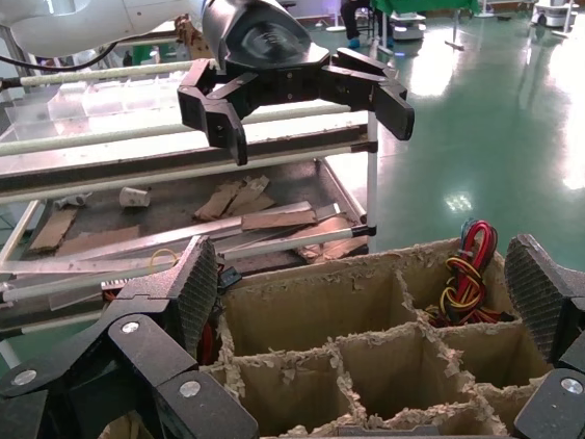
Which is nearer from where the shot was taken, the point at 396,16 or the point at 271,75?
the point at 271,75

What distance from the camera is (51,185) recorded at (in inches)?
43.19

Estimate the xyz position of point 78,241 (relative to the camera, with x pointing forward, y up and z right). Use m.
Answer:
(1.546, -0.074, -0.699)

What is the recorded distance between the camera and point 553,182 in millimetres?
2542

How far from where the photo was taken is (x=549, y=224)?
2.209 meters

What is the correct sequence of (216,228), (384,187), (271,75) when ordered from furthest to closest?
(384,187) → (216,228) → (271,75)

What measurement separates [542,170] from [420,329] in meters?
2.709

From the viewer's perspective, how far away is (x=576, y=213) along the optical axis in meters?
2.259

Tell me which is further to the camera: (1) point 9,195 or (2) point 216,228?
(2) point 216,228

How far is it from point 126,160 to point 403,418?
946 mm

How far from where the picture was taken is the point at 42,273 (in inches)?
54.99

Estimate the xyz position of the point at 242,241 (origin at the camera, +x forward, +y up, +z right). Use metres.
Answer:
(1.461, -0.071, -0.155)

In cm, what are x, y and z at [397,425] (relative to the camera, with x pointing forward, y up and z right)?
(33.2, -15.5, 7.9)

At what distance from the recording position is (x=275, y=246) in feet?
4.442

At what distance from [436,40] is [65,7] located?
5889mm

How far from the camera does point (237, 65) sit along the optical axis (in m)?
0.337

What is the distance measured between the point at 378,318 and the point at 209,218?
1.174 meters

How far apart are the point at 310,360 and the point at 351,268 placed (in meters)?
0.115

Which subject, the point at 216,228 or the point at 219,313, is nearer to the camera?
the point at 219,313

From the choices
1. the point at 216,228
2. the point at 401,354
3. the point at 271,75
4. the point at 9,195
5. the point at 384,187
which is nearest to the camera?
the point at 271,75

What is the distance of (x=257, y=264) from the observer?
4.478 ft

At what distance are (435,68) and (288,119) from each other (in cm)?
395.4

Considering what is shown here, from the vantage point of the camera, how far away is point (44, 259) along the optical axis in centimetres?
145.1
